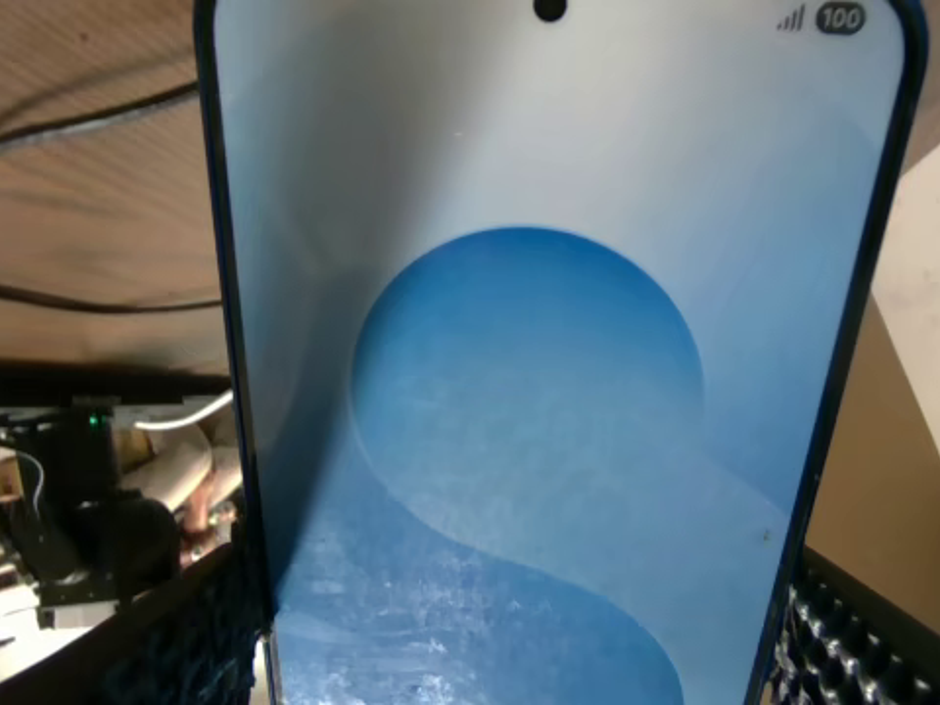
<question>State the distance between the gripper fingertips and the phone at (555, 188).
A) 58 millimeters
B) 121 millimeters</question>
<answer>A</answer>
